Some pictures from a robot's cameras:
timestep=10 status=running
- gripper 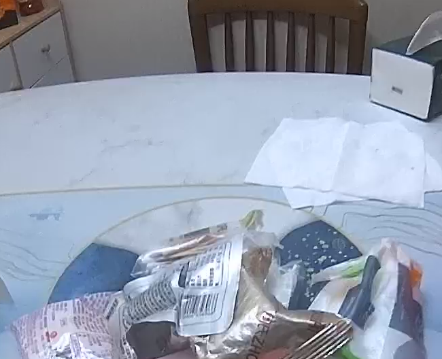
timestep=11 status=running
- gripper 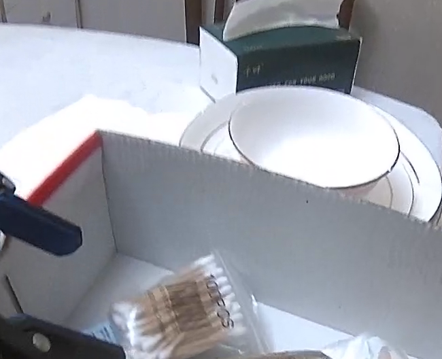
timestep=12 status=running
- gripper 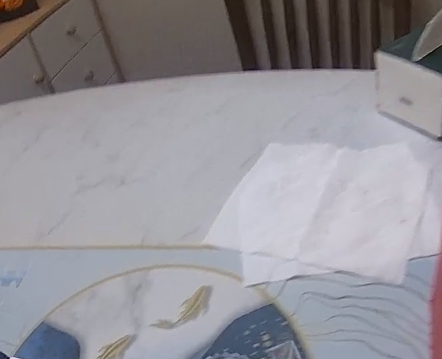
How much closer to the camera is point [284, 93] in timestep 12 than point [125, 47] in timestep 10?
797 mm
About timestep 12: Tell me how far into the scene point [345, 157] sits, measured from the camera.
approximately 458 mm
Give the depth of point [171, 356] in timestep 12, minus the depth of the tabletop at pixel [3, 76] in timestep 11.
-263 mm
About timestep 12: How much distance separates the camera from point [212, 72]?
approximately 1373 mm
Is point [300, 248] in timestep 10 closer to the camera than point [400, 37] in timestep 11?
yes
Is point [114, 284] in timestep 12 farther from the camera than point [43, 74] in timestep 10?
no
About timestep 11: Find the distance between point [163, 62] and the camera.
approximately 606 mm
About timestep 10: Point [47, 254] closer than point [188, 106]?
yes
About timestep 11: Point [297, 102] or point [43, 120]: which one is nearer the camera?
point [297, 102]
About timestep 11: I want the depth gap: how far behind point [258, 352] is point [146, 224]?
approximately 58 mm
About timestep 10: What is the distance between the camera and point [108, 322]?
approximately 289 mm
